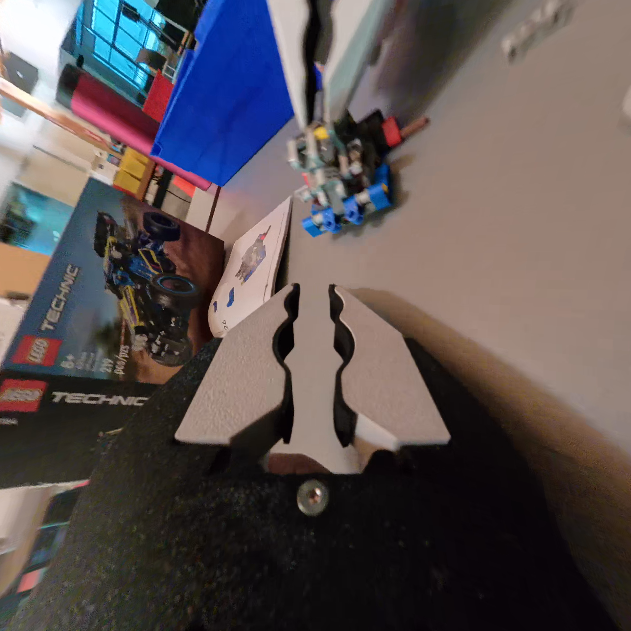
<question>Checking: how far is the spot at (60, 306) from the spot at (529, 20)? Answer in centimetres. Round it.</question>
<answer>33</answer>
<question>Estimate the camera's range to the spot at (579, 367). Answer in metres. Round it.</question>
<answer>0.09</answer>
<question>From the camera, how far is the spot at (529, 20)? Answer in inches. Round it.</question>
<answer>5</answer>
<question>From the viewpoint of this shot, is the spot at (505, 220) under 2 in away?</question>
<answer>no</answer>
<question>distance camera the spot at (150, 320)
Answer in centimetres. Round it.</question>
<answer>25</answer>
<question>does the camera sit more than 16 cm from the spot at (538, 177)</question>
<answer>no</answer>
